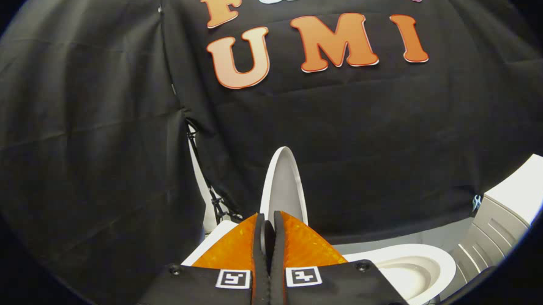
dist the spot at pixel (231, 144) to the spot at pixel (99, 109) (mm): 805
measured depth of the spot at pixel (172, 127) (mm): 1059
the spot at pixel (231, 144) observed depth (mm): 1230
farther one between the spot at pixel (145, 98) and the spot at pixel (99, 109): spot at pixel (145, 98)
distance camera to the spot at pixel (360, 41) (mm): 754
